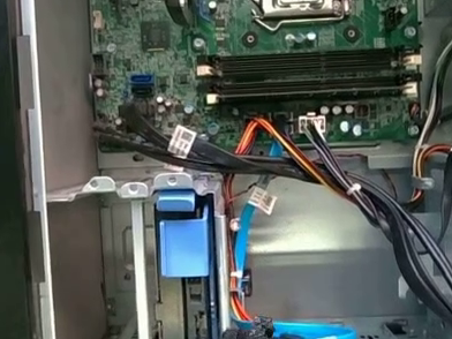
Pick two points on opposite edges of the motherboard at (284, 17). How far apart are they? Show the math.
Real size ≈ 24.4 cm
Opposite edges: (91, 17), (417, 17)
Size in pixels = 417 - 91 = 326 px
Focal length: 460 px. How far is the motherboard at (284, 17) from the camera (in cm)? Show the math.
Distance from the camera = focal length * real size / size in pixels = 460 * 24.4 / 326 = 34.4 cm
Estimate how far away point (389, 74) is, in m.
0.34
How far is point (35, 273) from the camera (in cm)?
20.0
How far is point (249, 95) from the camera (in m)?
0.32
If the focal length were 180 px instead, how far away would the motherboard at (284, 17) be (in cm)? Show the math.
Distance from the camera = focal length * real size / size in pixels = 180 * 24.4 / 326 = 13.5 cm
